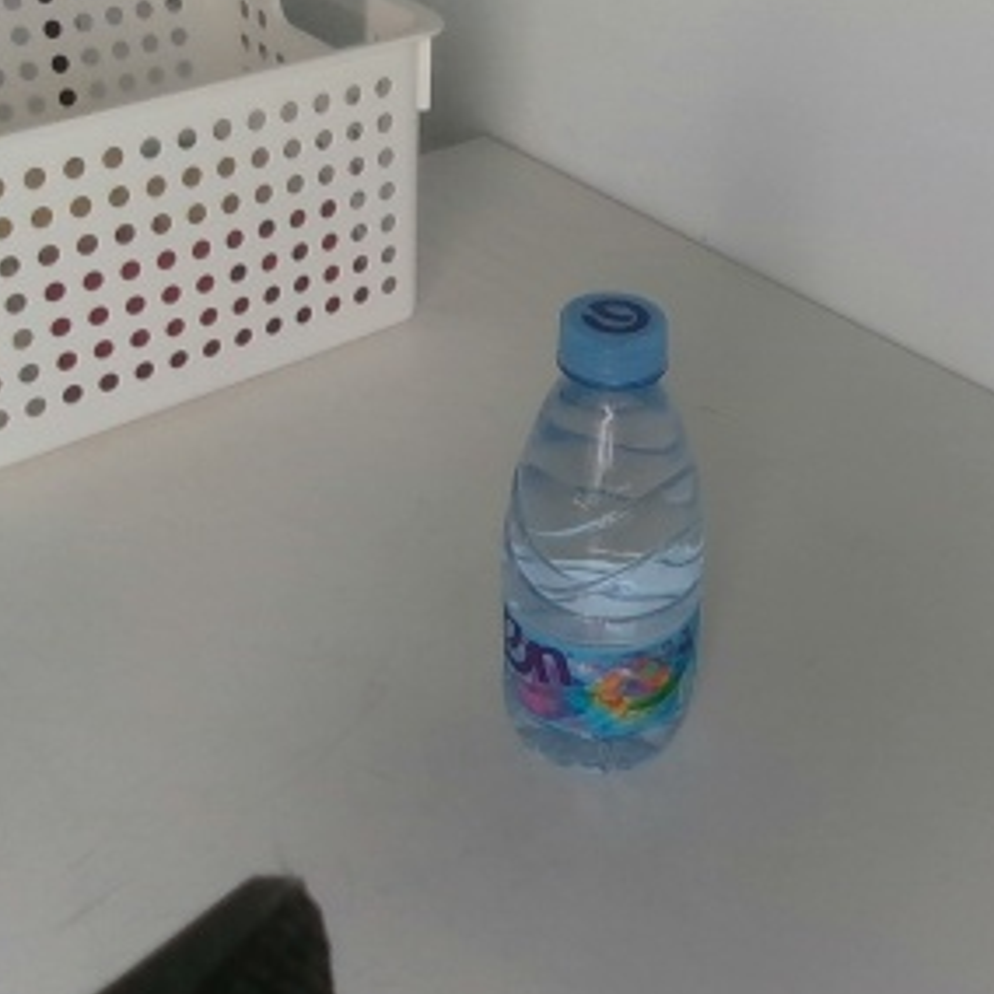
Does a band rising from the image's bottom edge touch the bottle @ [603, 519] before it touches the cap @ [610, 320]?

Yes.

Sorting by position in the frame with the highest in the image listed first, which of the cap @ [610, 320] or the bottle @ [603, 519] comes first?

The cap.

